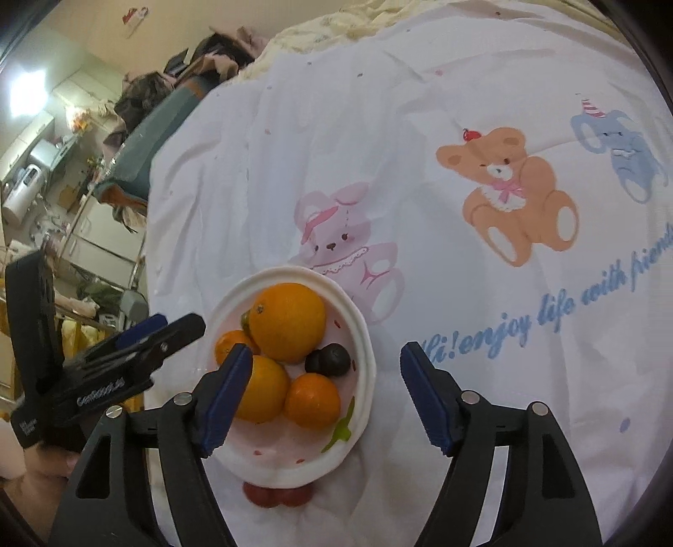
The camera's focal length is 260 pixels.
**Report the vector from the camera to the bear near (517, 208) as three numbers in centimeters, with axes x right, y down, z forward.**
[14.5, -5.5, 15.2]

